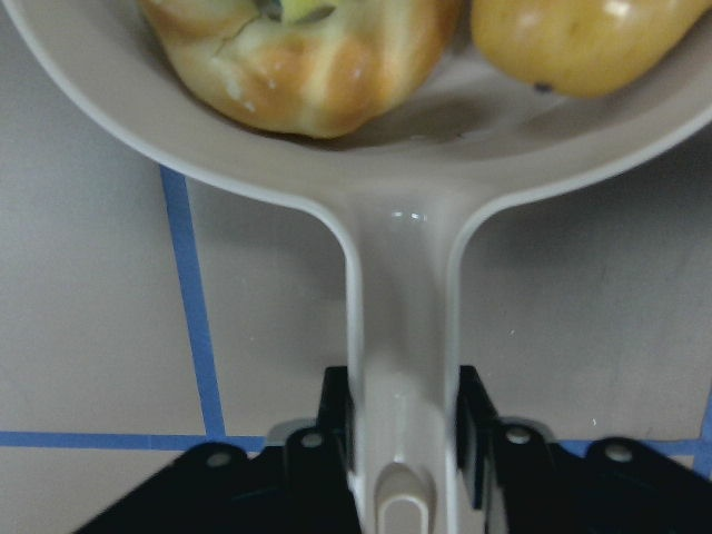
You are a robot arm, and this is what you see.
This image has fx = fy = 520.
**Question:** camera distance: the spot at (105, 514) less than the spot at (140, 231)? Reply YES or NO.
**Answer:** YES

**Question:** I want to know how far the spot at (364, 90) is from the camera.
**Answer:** approx. 16.2 cm

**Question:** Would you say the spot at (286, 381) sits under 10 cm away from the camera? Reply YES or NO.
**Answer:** NO

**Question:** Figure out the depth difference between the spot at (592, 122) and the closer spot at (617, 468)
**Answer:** approx. 6.2 cm

